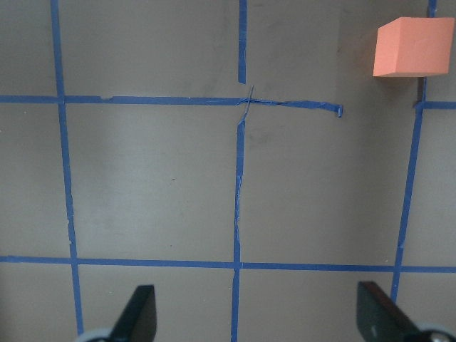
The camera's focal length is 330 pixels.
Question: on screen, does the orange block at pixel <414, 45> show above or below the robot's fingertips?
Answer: above

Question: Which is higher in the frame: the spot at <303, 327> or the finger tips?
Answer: the finger tips

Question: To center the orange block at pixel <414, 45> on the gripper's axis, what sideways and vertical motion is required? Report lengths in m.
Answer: 0.192m to the right / 0.176m up

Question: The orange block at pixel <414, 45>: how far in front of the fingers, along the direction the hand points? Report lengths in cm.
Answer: 22.8cm

